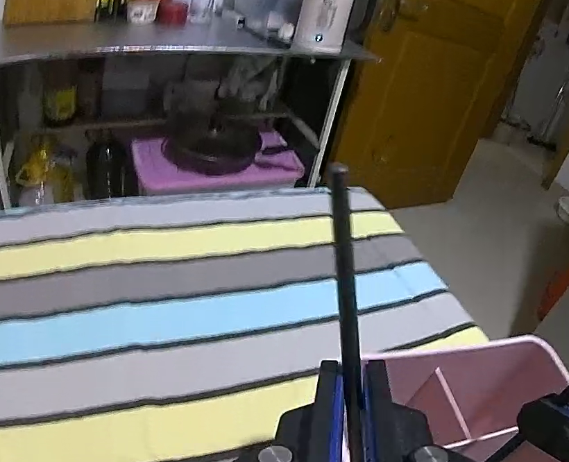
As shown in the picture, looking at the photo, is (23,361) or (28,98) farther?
(28,98)

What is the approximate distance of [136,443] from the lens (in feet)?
0.868

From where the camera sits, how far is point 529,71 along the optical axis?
9.621 feet

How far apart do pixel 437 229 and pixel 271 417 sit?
1.733 m

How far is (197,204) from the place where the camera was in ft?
1.638

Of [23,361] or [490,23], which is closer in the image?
[23,361]

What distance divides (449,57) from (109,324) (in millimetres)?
1560

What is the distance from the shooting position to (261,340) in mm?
360

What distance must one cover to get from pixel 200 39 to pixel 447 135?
1198 mm

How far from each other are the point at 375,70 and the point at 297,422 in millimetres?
1445

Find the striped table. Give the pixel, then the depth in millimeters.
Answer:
(14,333), 311 millimeters

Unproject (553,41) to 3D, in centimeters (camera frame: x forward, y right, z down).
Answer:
(280.8, 216.3, -166.7)

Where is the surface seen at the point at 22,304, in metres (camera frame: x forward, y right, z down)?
(0.336, -0.245, 0.061)

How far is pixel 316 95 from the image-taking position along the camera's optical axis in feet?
4.769

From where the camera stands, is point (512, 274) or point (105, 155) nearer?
point (105, 155)

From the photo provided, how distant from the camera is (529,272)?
1.760m

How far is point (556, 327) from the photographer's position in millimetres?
1039

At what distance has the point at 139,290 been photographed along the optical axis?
14.89 inches
